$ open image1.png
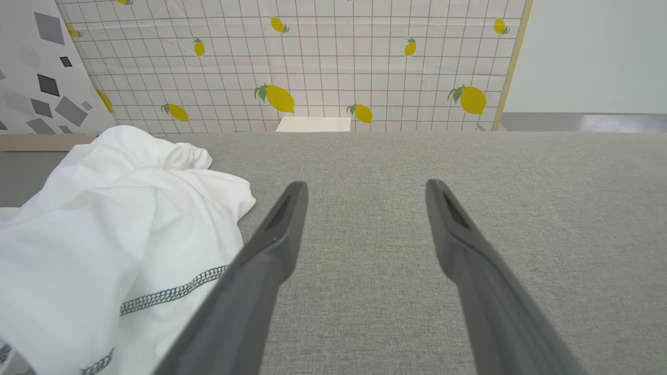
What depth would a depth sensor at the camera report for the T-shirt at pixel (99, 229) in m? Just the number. 0.18
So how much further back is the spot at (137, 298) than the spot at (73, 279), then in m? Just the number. 0.03
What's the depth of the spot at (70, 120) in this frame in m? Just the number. 1.00
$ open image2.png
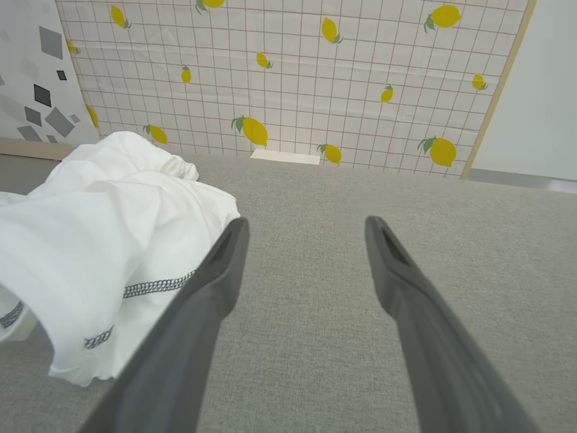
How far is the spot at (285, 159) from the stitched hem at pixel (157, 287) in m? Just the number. 0.74
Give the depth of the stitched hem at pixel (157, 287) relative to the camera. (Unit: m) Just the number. 0.21
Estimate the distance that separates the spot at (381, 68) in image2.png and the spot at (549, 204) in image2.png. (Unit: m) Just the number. 0.54
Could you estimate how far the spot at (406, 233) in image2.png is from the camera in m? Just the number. 0.31
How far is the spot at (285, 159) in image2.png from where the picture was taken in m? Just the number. 0.90
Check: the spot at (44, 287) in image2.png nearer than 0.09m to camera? no
